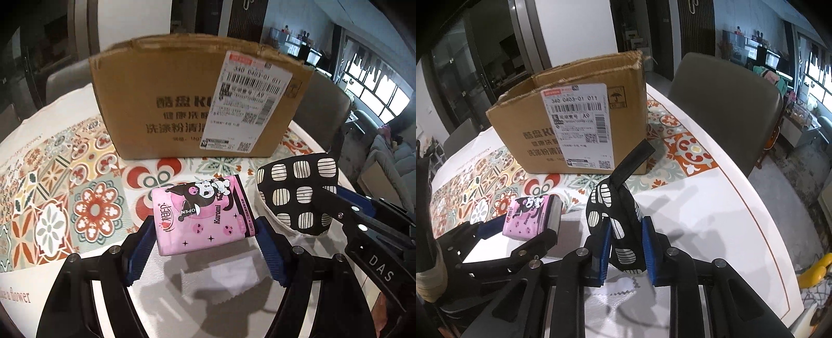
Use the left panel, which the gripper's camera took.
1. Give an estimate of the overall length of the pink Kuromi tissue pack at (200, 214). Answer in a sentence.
The actual length of the pink Kuromi tissue pack at (200, 214) is close to 2.8 in.
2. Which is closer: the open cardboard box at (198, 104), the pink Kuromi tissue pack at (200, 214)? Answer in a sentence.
Of the open cardboard box at (198, 104) and the pink Kuromi tissue pack at (200, 214), the lower depth value goes to the pink Kuromi tissue pack.
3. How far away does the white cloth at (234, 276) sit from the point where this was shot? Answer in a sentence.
The depth at the white cloth at (234, 276) is 5.4 in.
